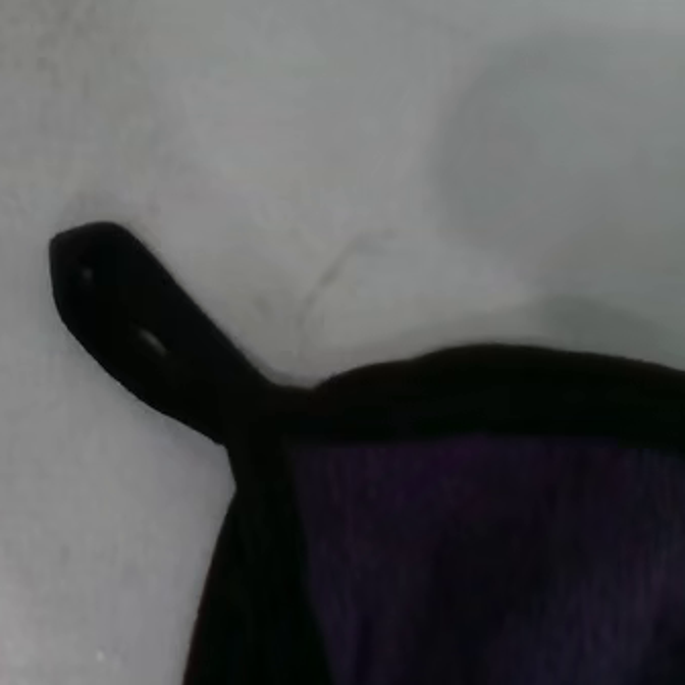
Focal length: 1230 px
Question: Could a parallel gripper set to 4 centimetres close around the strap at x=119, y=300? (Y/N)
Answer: Y

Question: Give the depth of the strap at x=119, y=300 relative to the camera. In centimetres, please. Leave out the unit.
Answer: 19.4

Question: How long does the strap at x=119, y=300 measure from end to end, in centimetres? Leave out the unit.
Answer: 4.2

